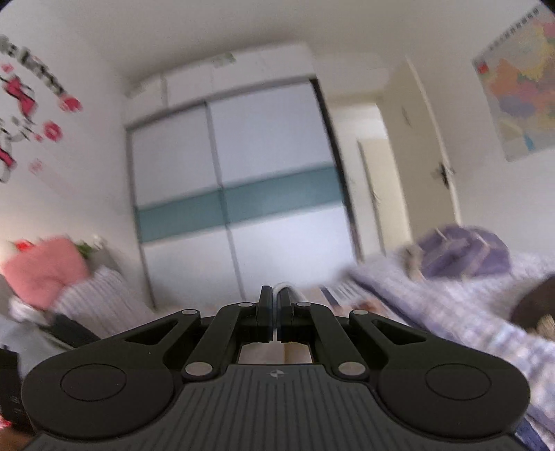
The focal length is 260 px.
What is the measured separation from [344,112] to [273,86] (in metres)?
1.302

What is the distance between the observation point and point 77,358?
4.8 cm

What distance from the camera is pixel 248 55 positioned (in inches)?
74.01

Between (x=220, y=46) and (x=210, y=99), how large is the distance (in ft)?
1.902

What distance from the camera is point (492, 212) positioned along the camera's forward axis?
133.7 cm

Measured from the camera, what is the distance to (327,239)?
1.873 metres

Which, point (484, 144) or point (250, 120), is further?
point (250, 120)

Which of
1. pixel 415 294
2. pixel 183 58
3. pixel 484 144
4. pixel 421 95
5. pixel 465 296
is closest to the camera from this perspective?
pixel 465 296

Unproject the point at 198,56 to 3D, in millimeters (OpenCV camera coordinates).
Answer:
(-729, -1637, 1924)

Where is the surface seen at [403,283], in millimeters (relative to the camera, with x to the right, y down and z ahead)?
(443, 179, 820)

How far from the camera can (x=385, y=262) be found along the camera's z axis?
43.65 inches

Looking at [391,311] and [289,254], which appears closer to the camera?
[391,311]

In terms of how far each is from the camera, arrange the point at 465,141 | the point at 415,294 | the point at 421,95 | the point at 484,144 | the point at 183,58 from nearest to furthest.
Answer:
the point at 415,294 < the point at 484,144 < the point at 465,141 < the point at 421,95 < the point at 183,58

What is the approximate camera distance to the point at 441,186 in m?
1.751

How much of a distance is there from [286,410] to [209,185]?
6.503 feet

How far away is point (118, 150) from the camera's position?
6.008ft

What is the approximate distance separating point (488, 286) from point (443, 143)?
5.119ft

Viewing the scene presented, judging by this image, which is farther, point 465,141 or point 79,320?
point 465,141

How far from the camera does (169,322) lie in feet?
0.259

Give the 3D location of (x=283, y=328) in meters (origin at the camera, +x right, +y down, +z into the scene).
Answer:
(0.002, 0.035, 0.091)

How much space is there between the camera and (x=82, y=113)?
1.339 metres

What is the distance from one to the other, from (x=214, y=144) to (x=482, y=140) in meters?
2.008

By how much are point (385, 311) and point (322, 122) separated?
154.8 centimetres
